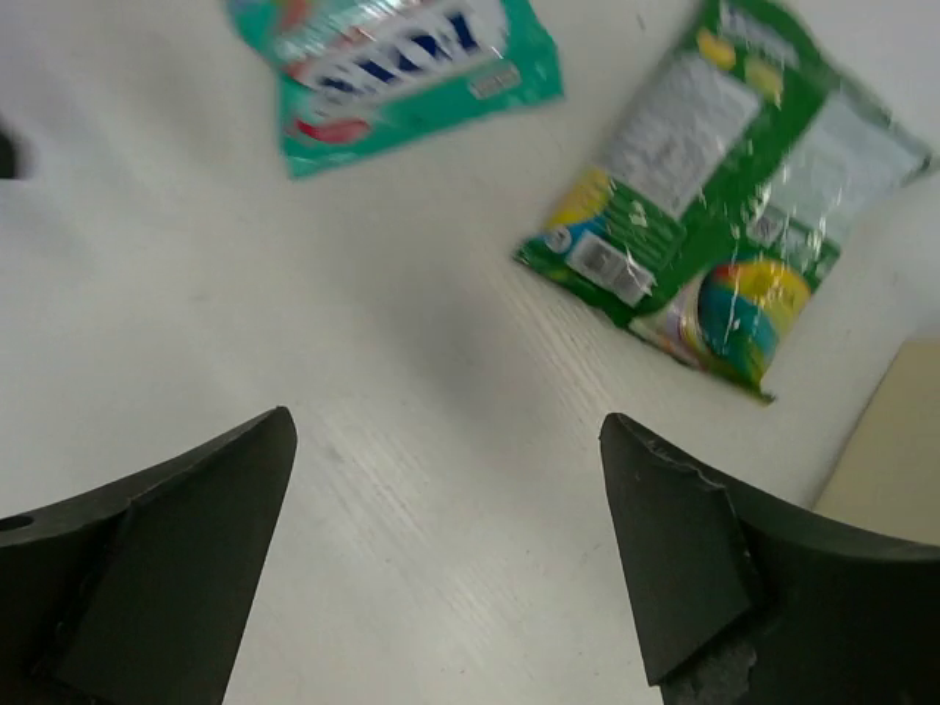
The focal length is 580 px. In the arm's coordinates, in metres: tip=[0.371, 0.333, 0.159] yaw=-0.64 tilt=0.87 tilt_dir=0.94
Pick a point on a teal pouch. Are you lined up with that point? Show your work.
Teal pouch: at (376, 74)
Spot straight below the gripper: (462, 388)
Error right in the picture ≈ -0.039 m
Error up in the picture ≈ 0.142 m
Picture right, in the arm's axes = (cos(yaw), sin(yaw)) = (cos(-0.64), sin(-0.64)) = (0.802, -0.597)
Picture up, in the arm's axes = (-sin(yaw), cos(yaw)) = (0.597, 0.802)
Move = error right · picture right + error up · picture up = -0.039 · (0.802, -0.597) + 0.142 · (0.597, 0.802) = (0.053, 0.137) m
New position = tip + move = (0.371, 0.333) + (0.053, 0.137) = (0.424, 0.470) m
Length of the move = √(0.053² + 0.137²) = 0.147 m
Lined up (within 0.02 m)? 0.147 ≥ 0.02, so no
